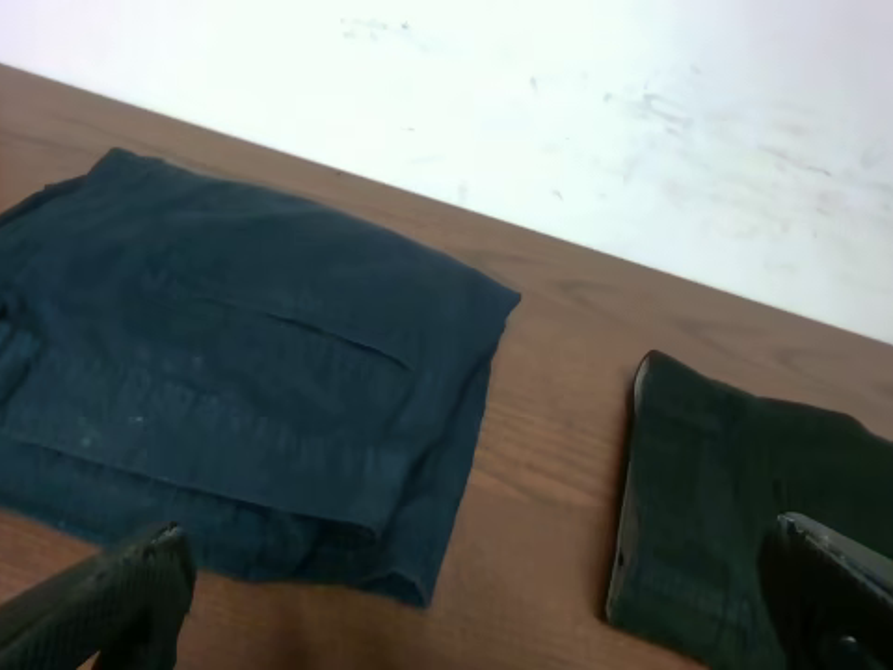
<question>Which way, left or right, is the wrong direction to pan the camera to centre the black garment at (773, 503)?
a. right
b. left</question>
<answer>b. left</answer>
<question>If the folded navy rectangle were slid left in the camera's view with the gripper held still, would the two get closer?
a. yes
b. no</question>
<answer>b. no</answer>
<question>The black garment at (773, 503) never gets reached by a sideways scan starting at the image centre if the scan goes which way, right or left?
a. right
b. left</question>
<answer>b. left</answer>
